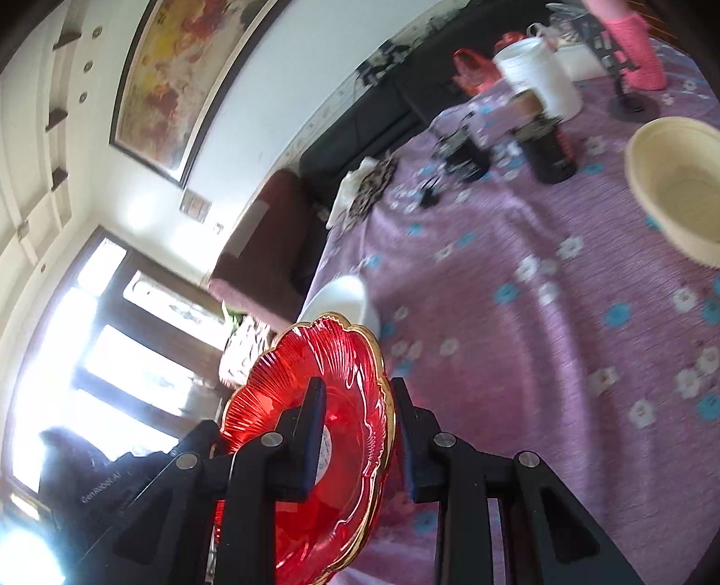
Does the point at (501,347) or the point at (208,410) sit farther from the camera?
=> The point at (208,410).
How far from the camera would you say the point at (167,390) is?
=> 2.38 metres.
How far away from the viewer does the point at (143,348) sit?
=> 2.34 metres.
